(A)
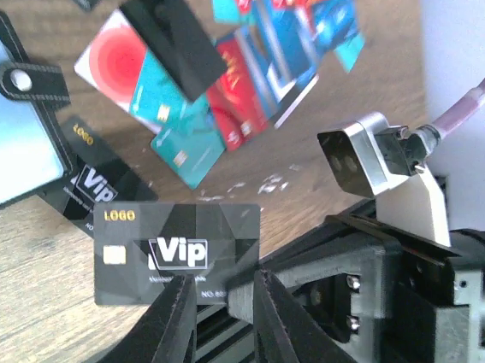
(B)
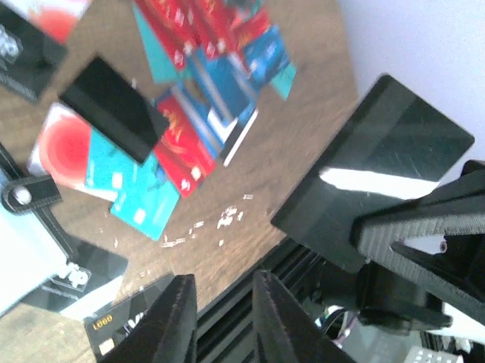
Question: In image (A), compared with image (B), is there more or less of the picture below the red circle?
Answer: more

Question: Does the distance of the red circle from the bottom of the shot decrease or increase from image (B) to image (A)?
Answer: increase

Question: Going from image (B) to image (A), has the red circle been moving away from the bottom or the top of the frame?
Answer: the bottom

